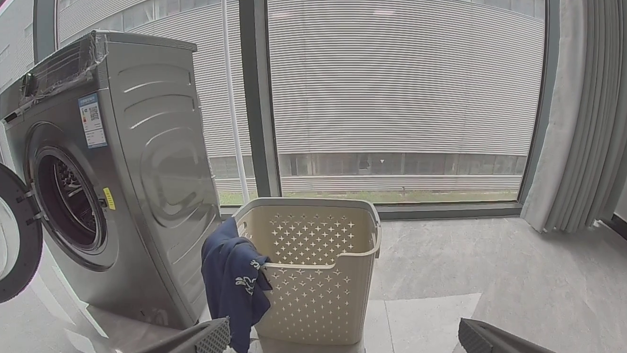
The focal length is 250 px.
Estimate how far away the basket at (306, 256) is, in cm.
71.6
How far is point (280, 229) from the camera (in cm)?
75.2
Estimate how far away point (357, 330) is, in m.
0.605
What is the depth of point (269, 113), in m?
1.068
